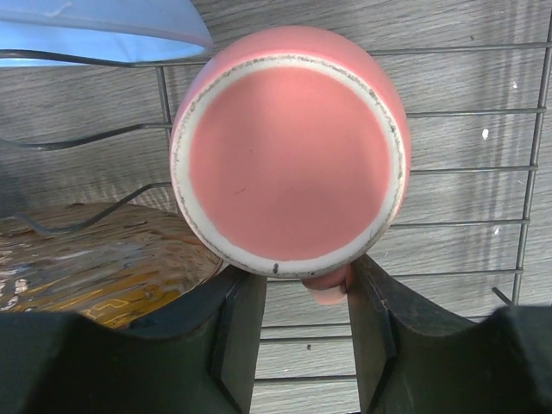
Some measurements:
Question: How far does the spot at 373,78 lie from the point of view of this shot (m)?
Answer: 0.082 metres

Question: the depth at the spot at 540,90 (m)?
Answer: 0.192 metres

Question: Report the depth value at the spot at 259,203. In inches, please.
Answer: 3.5 inches

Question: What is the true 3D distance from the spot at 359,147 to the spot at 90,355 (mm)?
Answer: 66 millimetres

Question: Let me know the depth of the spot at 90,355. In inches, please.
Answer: 1.5 inches

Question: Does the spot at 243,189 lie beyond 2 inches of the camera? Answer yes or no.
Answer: Yes

